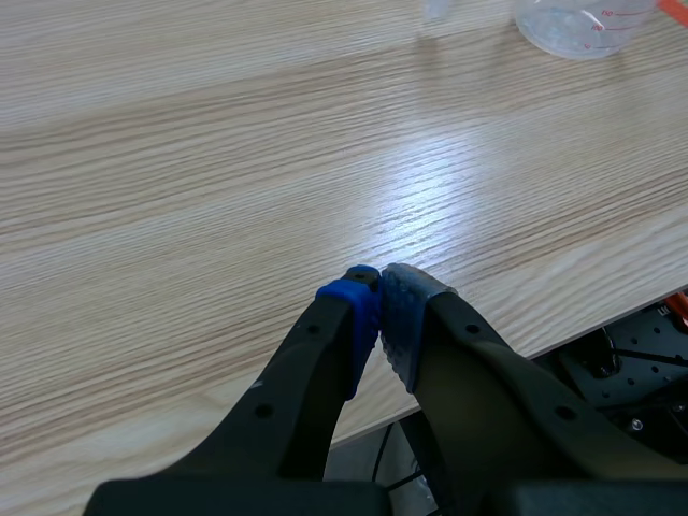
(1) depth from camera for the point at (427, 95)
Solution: Roughly 0.242 meters.
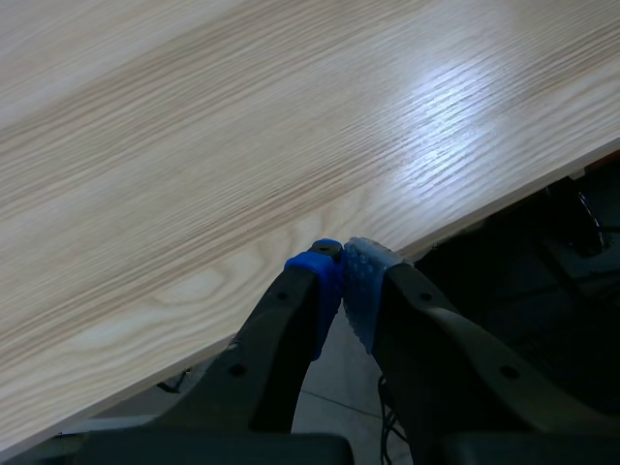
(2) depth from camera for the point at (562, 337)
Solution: Roughly 0.303 meters.
